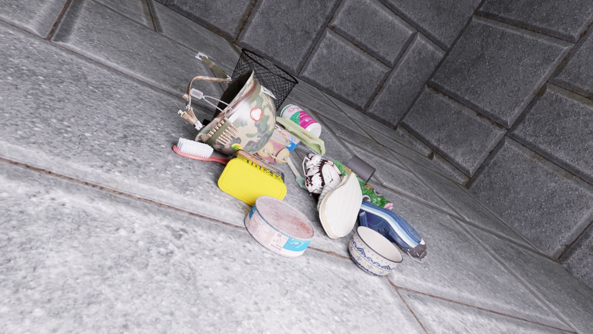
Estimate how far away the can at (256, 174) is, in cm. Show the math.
Edges: (225, 166), (284, 198)
Physical size ≈ 13.9 cm
Apparent size = √((284 − 225)² + (198 − 166)²) = 67 px
Focal length ≈ 430 px
Depth = focal length × physical size / apparent size = 430 × 13.9 / 67 = 89.2 cm
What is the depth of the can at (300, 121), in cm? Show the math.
Edges: (282, 108), (321, 130)
Physical size ≈ 16.8 cm
Apparent size = √((321 − 282)² + (130 − 108)²) = 45 px
Depth = focal length × physical size / apparent size = 430 × 16.8 / 45 = 160.5 cm
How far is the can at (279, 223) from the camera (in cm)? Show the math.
Edges: (250, 210), (308, 245)
Physical size ≈ 12.7 cm
Apparent size = √((308 − 250)² + (245 − 210)²) = 68 px
Depth = focal length × physical size / apparent size = 430 × 12.7 / 68 = 80.3 cm
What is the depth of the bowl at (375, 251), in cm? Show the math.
Edges: (353, 233), (396, 266)
Physical size ≈ 11.4 cm
Apparent size = √((396 − 353)² + (266 − 233)²) = 54 px
Depth = focal length × physical size / apparent size = 430 × 11.4 / 54 = 90.8 cm
